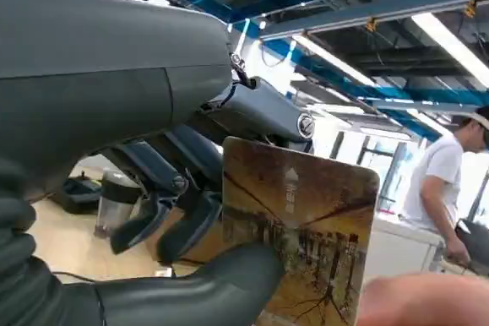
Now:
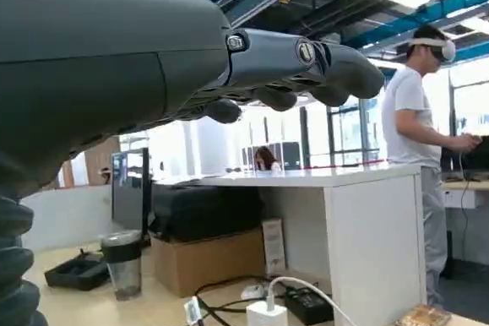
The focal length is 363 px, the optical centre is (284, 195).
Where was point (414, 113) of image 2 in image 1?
[442, 183]
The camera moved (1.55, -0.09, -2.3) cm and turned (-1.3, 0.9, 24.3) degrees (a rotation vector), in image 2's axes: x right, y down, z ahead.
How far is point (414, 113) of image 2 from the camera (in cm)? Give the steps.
Match in image 1: (442, 183)
Lens distortion: small
With the camera's turn undone = (442, 183) rotated by (1.3, -0.9, -24.3) degrees = (415, 113)
Shift in x = 415 - 414 = 1 px, too small to triangulate
Depth by eye ≈ 169.9 cm
